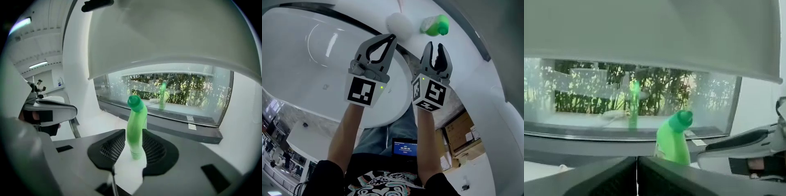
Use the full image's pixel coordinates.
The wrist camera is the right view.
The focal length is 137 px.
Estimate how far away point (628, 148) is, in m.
0.420
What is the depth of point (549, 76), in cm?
47.3
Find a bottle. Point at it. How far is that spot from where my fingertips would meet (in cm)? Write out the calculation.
Where the fingertips would meet: pixel (645, 153), depth ≈ 11.0 cm
Bottle: pixel (674, 140), depth ≈ 21.7 cm
Ahead = object depth − fingertip depth = 21.7 − 11.0 = 10.7 cm
Right of the fingertips ≈ 5.6 cm
Down from the fingertips ≈ 3.1 cm
Distance = √(ahead² + right² + down²) = √(10.7² + 5.6² + 3.1²) = 12.5 cm
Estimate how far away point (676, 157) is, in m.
0.206
